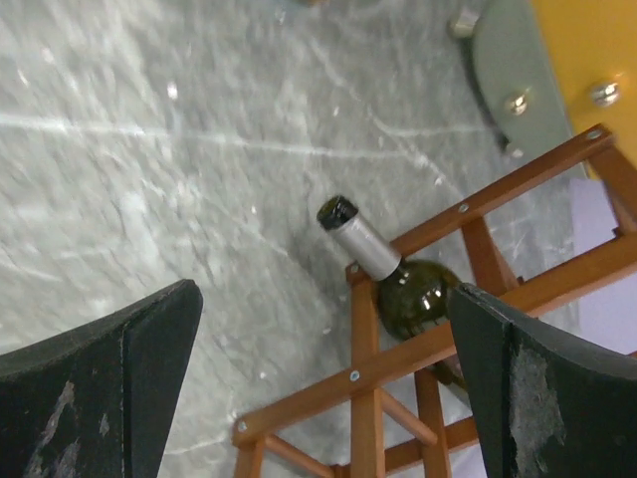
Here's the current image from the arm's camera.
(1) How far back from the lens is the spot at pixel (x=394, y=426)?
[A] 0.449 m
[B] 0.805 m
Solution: [A]
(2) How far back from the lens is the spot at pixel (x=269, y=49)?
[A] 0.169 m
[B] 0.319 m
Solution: [B]
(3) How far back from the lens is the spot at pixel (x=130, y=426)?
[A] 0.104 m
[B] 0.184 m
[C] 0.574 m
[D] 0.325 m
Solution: [A]
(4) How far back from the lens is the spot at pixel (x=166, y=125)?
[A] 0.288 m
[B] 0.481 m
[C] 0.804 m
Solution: [A]
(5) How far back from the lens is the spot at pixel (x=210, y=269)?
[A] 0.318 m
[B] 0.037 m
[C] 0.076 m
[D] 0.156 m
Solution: [A]
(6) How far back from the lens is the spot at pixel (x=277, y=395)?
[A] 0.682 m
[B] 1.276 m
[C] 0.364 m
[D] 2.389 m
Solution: [C]
